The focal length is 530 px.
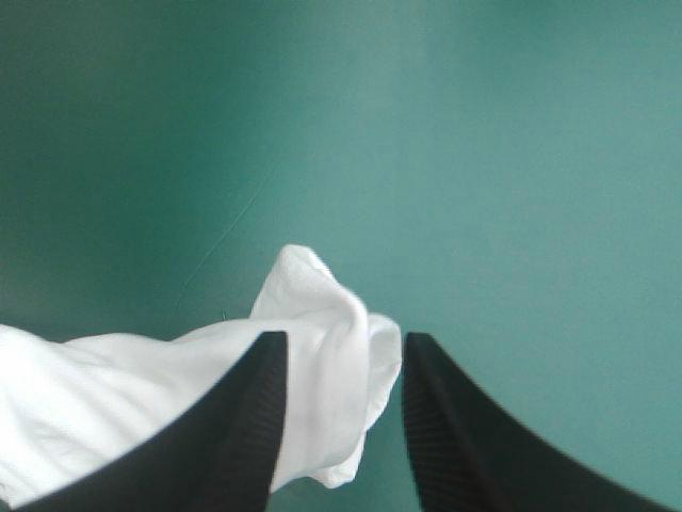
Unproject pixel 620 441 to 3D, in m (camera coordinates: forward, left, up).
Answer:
(0.246, -0.130, -0.097)

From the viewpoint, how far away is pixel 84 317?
26.1cm

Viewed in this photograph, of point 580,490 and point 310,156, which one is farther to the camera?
point 310,156

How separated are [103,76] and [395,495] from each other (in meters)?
0.257

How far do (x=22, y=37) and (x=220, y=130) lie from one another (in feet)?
0.397

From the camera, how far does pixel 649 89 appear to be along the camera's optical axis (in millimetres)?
276

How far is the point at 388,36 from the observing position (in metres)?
0.284

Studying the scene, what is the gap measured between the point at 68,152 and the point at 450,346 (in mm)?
219

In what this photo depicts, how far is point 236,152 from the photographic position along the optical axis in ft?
0.903

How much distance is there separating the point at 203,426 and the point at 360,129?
215mm

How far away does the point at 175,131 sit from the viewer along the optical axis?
278mm

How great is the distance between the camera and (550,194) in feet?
0.879

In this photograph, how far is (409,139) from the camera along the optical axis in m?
0.275

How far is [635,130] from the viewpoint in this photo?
27.2 cm

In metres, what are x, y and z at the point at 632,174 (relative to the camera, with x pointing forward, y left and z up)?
(0.269, -0.148, 0.029)

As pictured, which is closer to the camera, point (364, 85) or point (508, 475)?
point (508, 475)
